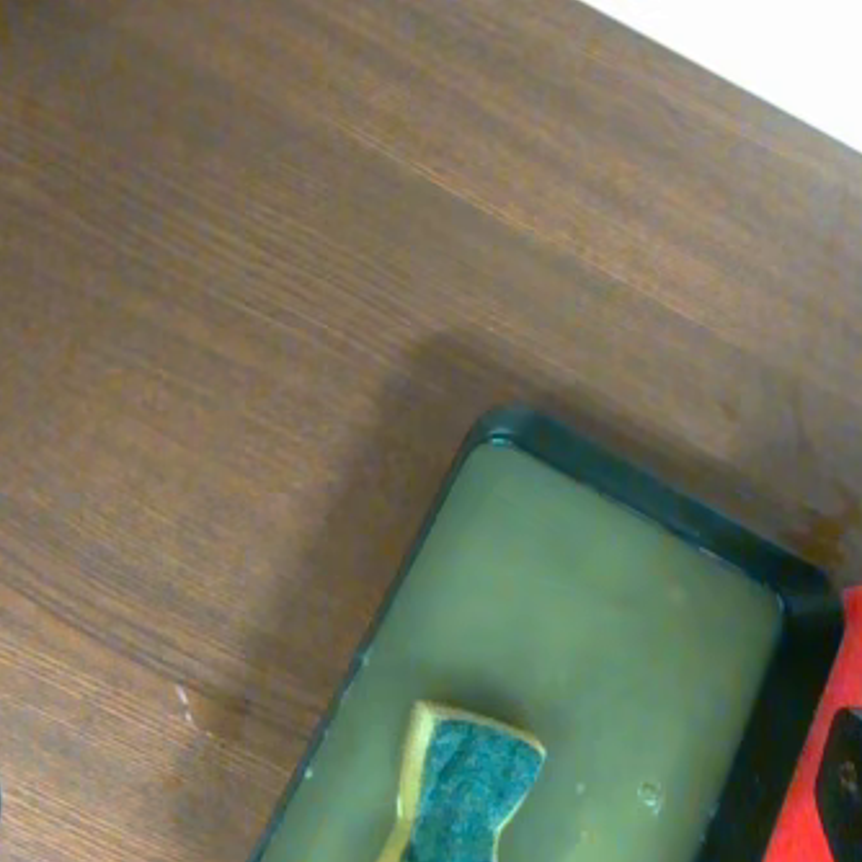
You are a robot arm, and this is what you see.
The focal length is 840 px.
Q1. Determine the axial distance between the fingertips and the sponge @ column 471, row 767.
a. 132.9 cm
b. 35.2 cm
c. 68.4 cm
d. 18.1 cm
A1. d

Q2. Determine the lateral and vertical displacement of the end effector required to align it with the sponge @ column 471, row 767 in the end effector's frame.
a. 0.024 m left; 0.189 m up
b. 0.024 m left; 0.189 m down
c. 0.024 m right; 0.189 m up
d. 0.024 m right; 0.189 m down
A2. d

